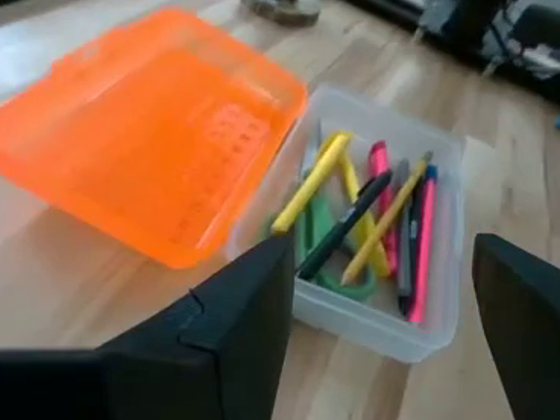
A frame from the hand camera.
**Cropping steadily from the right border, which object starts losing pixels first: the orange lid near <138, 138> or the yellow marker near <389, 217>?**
The yellow marker.

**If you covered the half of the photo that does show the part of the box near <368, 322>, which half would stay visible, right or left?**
Left.

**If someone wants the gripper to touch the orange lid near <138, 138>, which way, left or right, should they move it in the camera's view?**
Left.

